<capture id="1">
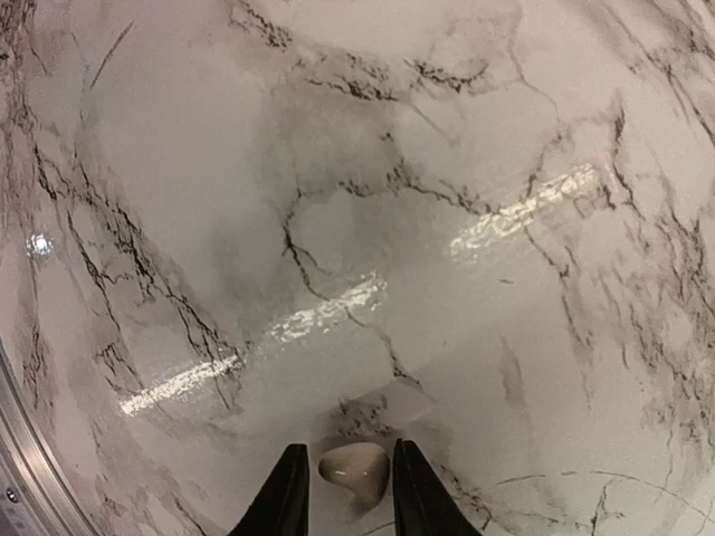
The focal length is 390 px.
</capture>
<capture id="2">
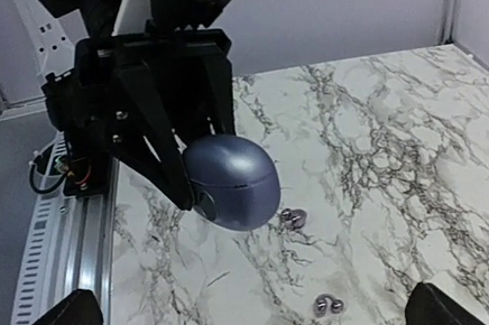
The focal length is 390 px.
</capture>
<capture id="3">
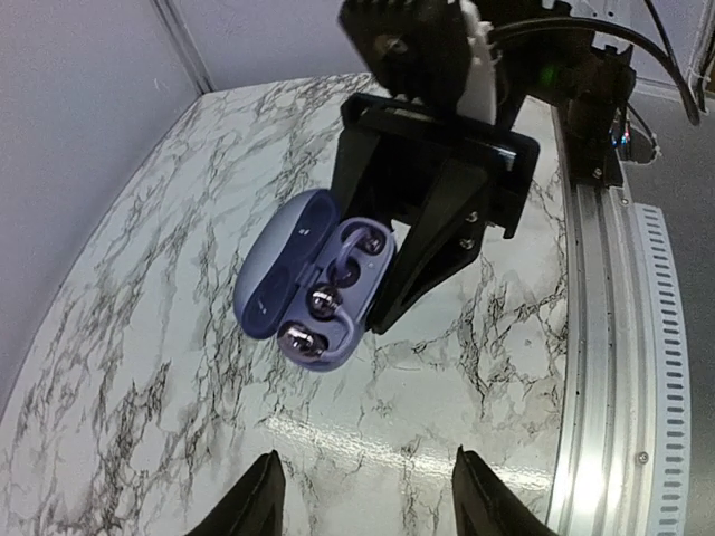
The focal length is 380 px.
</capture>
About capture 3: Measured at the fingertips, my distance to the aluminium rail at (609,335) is 11 inches.
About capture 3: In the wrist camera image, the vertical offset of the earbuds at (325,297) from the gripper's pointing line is 1 inch up.
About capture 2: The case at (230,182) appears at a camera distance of 7 inches.
